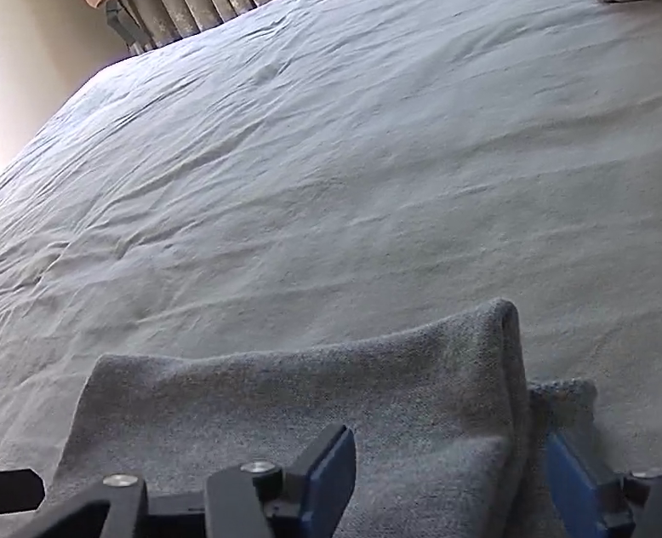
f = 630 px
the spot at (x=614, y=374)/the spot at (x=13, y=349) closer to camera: spot at (x=614, y=374)
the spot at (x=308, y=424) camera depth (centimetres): 24
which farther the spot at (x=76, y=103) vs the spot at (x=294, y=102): spot at (x=76, y=103)
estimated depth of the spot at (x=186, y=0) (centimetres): 254
